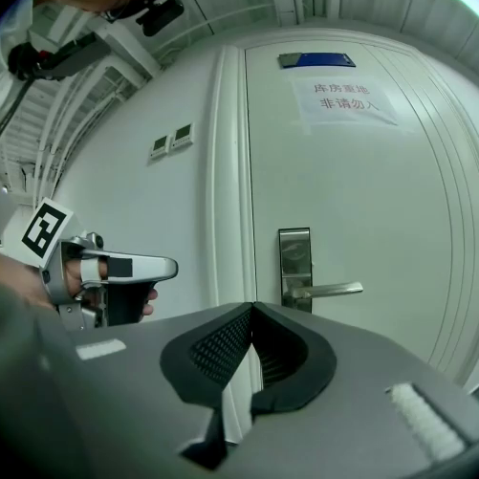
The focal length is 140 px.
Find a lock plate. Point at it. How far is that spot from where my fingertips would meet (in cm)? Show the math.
Where the fingertips would meet: pixel (244, 300), depth ~ 10.7 cm
Lock plate: pixel (294, 253), depth ~ 30.4 cm
Forward = object depth - fingertip depth = 30.4 - 10.7 = 19.7 cm
Right of the fingertips ~ 9.7 cm
Down from the fingertips ~ -0.8 cm
Distance = sqrt(forward**2 + right**2 + down**2) = sqrt(19.7**2 + 9.7**2 + (-0.8)**2) = 22.0 cm
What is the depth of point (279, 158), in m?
0.328
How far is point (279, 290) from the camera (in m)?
0.317
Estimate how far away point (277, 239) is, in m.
0.323
